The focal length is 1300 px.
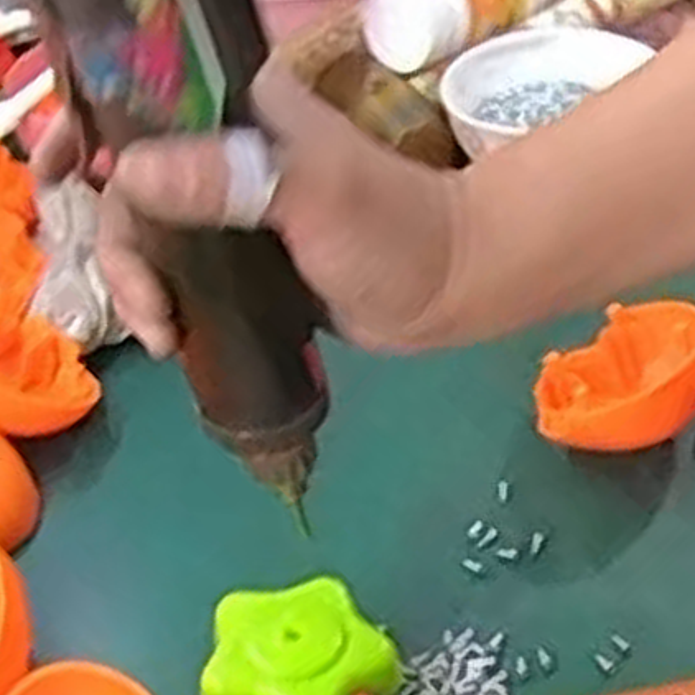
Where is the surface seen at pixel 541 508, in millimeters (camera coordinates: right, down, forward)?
(79, 67, 549)

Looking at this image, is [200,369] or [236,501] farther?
[236,501]

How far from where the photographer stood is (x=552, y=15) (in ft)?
2.57

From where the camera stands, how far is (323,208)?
1.094ft

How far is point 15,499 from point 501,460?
213 mm

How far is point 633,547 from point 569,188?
219 millimetres

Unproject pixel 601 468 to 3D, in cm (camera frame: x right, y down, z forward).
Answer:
(10.6, 5.2, 56.4)

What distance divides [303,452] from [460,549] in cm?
13.9

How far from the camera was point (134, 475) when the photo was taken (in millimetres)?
581

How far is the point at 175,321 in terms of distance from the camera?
0.37 metres

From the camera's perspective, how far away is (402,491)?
1.817 ft

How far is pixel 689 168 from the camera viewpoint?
368 millimetres

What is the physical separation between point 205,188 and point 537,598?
0.858 feet

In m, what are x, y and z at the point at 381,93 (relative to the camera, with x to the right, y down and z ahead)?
(0.017, -0.141, 0.740)

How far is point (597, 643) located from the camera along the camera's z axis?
1.622 ft

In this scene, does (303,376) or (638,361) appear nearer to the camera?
(303,376)

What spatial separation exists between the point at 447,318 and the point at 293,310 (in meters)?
0.05

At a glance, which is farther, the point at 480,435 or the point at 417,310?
the point at 480,435

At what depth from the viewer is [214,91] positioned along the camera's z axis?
322mm

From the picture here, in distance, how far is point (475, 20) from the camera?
76.3 cm

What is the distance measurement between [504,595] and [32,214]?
345 mm
